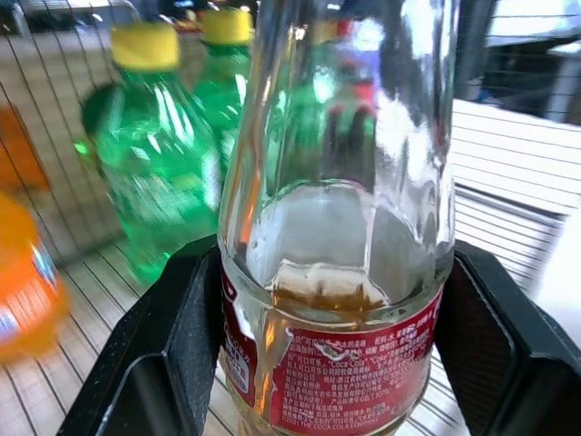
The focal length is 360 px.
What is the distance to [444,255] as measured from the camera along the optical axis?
7.1cm

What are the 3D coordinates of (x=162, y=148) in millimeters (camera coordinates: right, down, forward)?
(-66, -36, 182)

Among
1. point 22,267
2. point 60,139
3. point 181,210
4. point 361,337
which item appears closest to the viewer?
point 361,337

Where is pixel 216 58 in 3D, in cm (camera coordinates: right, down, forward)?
(-4.7, -10.0, 22.2)

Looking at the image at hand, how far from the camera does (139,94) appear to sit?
0.574 feet

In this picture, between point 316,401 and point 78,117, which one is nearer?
point 316,401

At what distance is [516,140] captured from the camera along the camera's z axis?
0.441m

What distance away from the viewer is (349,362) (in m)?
0.065

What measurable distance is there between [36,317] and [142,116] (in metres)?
0.113

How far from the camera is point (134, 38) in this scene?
160 millimetres

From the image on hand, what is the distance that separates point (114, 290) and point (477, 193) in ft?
1.057

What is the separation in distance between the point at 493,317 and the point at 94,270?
26.5 cm

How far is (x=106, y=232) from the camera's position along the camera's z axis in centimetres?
27.8

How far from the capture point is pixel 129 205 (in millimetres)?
194

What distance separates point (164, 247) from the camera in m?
0.214

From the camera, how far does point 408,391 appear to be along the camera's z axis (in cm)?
7.4

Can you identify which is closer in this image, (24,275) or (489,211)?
(24,275)

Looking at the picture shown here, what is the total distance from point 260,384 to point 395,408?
0.093ft

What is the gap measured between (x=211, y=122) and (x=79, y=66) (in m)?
0.117

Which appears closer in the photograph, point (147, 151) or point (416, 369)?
point (416, 369)

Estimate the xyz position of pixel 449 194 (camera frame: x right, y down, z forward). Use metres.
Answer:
(0.031, -0.005, 0.071)

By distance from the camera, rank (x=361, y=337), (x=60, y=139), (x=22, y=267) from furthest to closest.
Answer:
(x=60, y=139) → (x=22, y=267) → (x=361, y=337)
